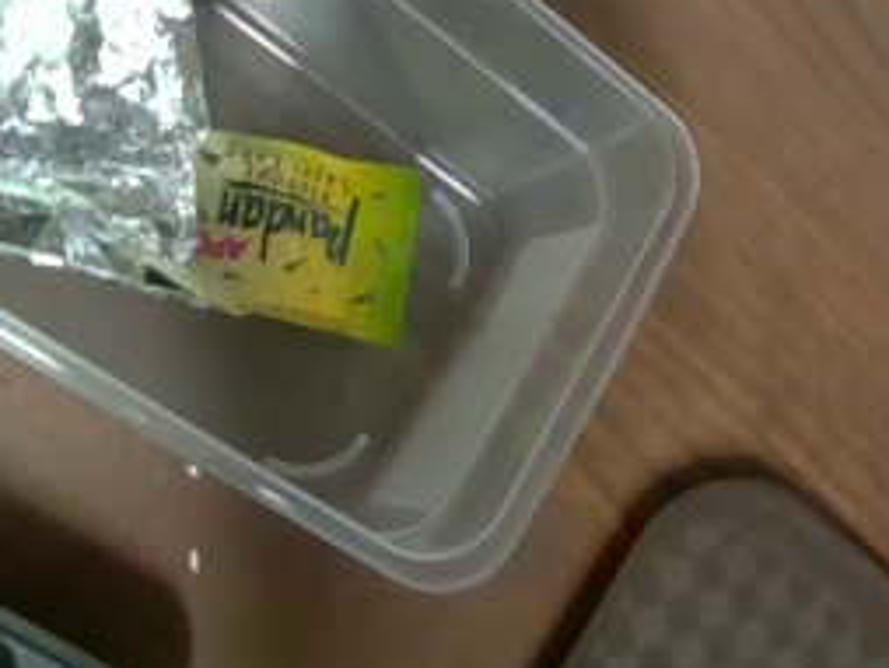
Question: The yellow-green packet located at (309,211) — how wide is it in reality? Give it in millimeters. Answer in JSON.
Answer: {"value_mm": 62}

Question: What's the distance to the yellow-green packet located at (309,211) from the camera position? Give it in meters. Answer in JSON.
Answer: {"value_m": 0.333}

